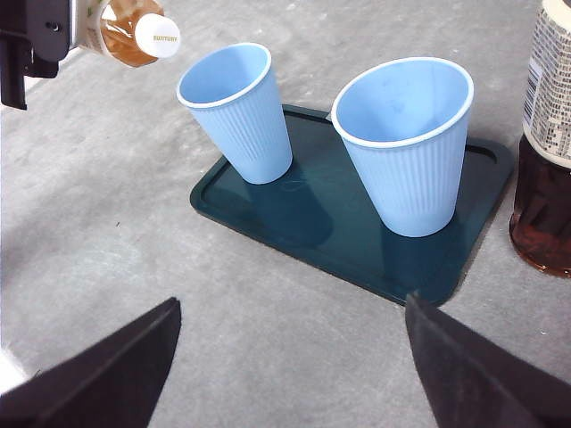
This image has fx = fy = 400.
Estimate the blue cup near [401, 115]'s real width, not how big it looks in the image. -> About 7.7 cm, judging by the image.
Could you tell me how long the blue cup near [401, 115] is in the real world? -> I'd say 11.5 cm.
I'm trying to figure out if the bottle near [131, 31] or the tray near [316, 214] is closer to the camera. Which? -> Pretty sure it's the bottle.
